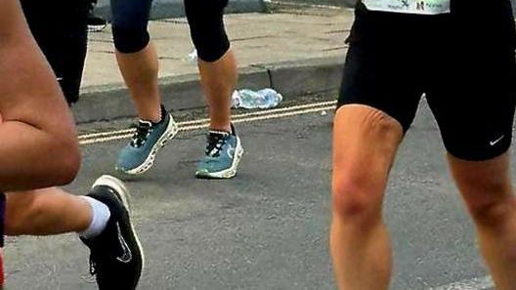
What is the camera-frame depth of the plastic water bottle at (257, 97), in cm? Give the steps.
Opposite edges: (231, 100), (283, 98)
Actual size across the view ≈ 24.3 cm
Size in the image = √((283 - 231)² + (100 - 98)²) = 52 px
Focal length ≈ 2220 px
Distance = focal length × actual size / size in the image = 2220 × 24.3 / 52 = 1037.4 cm
